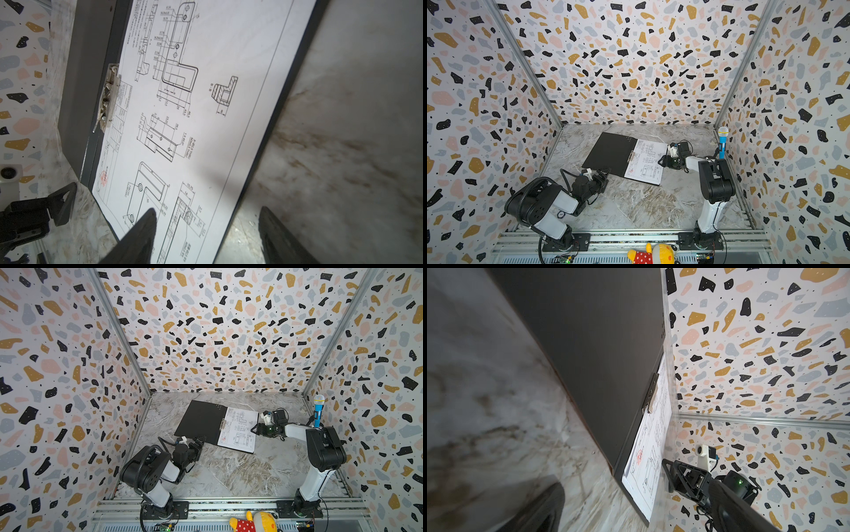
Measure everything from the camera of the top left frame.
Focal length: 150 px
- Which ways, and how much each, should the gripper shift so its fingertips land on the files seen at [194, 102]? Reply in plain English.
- To touch the files seen at [194, 102], the robot must shift its gripper 0.4 inches left, 1.9 inches up and 2.6 inches forward.
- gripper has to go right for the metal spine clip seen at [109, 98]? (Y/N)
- N
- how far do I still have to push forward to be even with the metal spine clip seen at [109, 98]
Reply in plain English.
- The gripper's remaining advance to be level with the metal spine clip seen at [109, 98] is 6.1 inches.
